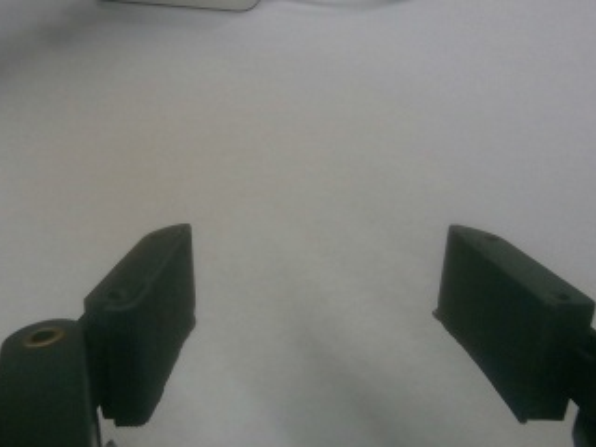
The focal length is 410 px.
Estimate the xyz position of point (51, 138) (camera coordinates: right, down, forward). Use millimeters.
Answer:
(-157, -54, 250)

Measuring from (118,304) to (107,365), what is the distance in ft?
0.037

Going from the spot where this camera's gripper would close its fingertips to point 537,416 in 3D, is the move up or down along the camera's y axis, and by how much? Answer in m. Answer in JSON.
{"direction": "down", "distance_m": 0.030}

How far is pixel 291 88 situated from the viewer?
0.269m

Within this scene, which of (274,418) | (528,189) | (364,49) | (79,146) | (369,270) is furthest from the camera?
(364,49)

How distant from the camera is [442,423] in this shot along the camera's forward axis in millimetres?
147

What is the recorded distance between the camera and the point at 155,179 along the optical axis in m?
0.224

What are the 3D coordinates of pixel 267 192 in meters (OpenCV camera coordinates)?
(-0.017, -0.016, 0.215)

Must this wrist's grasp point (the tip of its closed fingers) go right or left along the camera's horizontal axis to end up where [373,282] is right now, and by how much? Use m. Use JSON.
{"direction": "right", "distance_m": 0.029}

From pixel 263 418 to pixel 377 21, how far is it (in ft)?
0.962

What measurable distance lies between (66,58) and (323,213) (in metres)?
0.251

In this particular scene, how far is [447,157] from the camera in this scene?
22.6cm

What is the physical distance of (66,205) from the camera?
216 millimetres

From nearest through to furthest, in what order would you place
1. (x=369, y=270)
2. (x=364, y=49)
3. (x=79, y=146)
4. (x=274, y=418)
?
(x=274, y=418), (x=369, y=270), (x=79, y=146), (x=364, y=49)

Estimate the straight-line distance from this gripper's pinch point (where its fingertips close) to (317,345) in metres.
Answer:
0.068

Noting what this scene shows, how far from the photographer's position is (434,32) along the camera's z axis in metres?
0.302

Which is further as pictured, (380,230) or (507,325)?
(380,230)

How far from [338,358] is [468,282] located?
3.30 inches

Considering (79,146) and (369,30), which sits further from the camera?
(369,30)

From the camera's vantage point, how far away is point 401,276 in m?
0.183

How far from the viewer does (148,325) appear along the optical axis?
71 mm

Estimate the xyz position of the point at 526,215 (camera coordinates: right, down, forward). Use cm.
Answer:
(11.1, -0.4, 20.1)

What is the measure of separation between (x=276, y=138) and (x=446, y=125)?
100 mm

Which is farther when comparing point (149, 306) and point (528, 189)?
point (528, 189)

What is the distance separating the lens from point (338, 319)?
0.172 metres

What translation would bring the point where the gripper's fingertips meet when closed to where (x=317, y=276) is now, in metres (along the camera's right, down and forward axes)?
(0.004, 0.018, 0.072)

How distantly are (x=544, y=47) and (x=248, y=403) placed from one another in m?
0.300
